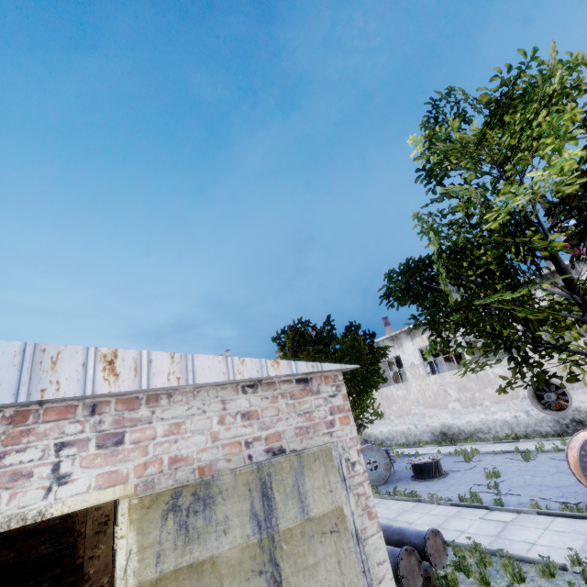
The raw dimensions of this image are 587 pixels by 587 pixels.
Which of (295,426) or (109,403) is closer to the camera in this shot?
(109,403)

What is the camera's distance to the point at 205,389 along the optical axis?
157 inches

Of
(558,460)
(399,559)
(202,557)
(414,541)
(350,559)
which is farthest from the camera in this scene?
(558,460)

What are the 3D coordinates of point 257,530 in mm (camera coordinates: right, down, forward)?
(-414, 2707, 3352)

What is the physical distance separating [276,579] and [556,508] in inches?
462

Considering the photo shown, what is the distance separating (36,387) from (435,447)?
91.6ft

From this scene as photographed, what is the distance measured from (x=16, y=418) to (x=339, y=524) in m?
3.82

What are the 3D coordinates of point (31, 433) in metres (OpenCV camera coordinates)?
(-2.58, 1.38, 2.89)

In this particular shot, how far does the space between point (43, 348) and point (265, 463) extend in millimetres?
2805

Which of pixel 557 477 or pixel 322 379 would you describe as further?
pixel 557 477

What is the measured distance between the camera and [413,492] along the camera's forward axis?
47.1ft

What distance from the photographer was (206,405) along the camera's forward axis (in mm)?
3912

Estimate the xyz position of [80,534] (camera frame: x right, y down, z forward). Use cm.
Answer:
(-797, 900, 1097)

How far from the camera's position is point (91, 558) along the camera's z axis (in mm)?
6812

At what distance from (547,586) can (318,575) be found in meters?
6.80

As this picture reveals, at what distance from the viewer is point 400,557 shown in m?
6.20

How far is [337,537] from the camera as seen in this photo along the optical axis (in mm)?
3650

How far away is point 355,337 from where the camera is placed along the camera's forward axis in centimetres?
1312

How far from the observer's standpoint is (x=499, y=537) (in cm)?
871

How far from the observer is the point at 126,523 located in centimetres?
294

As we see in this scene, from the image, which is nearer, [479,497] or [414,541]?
[414,541]

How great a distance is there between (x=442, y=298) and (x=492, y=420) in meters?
21.4

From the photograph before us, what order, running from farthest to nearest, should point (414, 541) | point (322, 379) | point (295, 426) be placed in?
point (414, 541) → point (322, 379) → point (295, 426)
